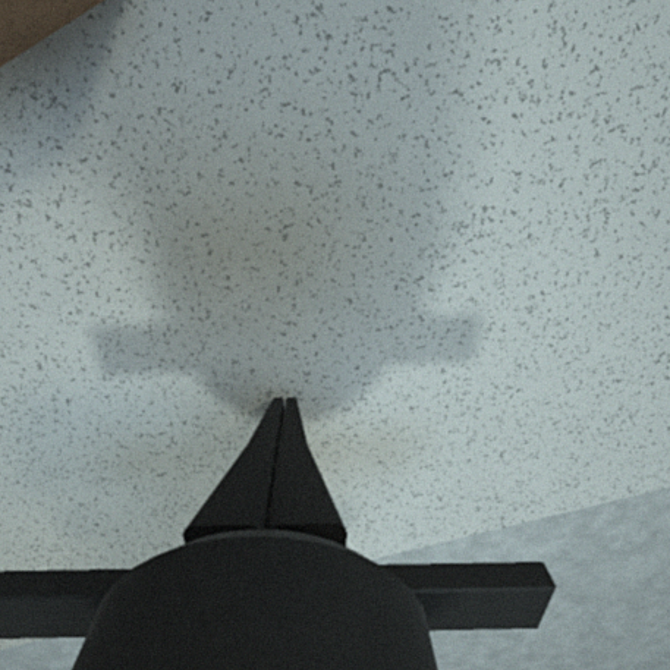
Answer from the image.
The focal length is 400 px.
Of pixel column 71, row 380 and pixel column 528, row 505, the one with the larger depth is pixel column 528, row 505.
In the comparison between pixel column 551, row 348 and pixel column 248, row 220, the closer to the camera is pixel column 248, row 220.
Pixel column 57, row 271 lies at roughly 117 millimetres from the camera.
The segment joining pixel column 634, row 162 and pixel column 359, row 305 has a length of 87 millimetres.
Pixel column 528, row 505 and pixel column 248, row 220 sit about 163 millimetres from each other.
In the real scene, pixel column 71, row 380 and pixel column 551, row 348 are separated by 164 millimetres, point to point.
Measured from the camera, pixel column 634, row 162 is 118 millimetres away.
Pixel column 359, row 305 appears at a camera distance of 130 millimetres.
